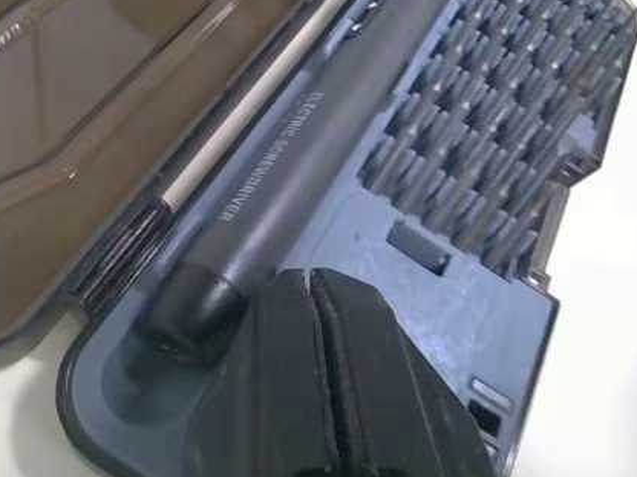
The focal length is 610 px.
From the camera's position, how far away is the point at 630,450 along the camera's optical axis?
151mm

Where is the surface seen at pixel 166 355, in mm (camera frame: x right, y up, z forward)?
(-28, -22, 109)

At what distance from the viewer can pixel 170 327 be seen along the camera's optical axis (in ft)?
0.348

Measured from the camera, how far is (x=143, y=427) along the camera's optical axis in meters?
0.102

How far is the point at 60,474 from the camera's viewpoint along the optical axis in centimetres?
10.2

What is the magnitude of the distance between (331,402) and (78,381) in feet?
0.191

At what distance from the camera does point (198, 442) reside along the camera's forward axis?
2.48 inches

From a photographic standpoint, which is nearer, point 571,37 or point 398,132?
point 398,132

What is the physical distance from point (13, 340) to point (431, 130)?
10.6cm

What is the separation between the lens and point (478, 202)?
0.478 feet

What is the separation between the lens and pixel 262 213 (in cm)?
12.0

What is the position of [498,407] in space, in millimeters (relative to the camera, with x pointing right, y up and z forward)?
(35, -33, 123)

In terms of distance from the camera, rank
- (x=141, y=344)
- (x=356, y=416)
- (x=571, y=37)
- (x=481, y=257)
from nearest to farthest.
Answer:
(x=356, y=416) → (x=141, y=344) → (x=481, y=257) → (x=571, y=37)

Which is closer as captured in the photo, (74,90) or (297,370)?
(297,370)

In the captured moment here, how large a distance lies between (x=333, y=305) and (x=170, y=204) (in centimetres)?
6.1

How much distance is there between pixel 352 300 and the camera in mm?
80

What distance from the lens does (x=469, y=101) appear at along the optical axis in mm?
160

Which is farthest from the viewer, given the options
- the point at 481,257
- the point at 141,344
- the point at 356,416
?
the point at 481,257

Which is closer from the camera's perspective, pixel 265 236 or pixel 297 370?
pixel 297 370

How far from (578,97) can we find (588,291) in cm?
5.4

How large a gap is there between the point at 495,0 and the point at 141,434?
15.8 cm

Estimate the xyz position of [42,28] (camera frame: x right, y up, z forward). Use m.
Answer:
(-0.067, 0.051, 0.139)
